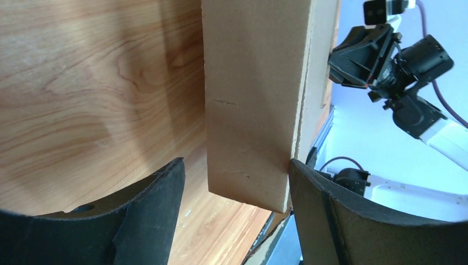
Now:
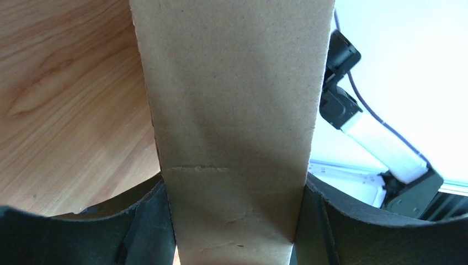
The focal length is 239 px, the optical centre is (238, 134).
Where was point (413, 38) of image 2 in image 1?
out of view
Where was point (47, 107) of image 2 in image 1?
[188, 68]
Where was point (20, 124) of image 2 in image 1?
[173, 74]
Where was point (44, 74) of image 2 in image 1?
[191, 44]
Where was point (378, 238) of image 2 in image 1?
on the gripper
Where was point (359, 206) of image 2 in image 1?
on the gripper
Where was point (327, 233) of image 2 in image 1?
on the gripper
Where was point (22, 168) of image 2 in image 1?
[168, 104]
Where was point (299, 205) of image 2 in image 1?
on the gripper
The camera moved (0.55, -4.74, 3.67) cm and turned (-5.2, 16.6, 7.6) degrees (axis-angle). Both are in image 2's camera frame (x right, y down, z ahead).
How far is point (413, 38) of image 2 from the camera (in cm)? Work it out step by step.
Match in image 1: out of view, so can't triangulate
Depth by eye ≈ 57.8 cm
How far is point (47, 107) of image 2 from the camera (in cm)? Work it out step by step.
Match in image 1: (188, 68)
Lens distortion: small
With the camera's turn undone = (188, 68) rotated by (5.2, -16.6, -7.6) degrees = (94, 48)
Disparity in y = 48 - 107 = -59 px
Pixels from centre = 48 - 134 = -86 px
Depth = (focal length * move down - pixels from centre * move ahead) / disparity = (239 * (-4.74) - (-86) * 3.67) / (-59) = (-1132.86 - (-315.62)) / (-59) = -817.24 / (-59) = 13.9 cm
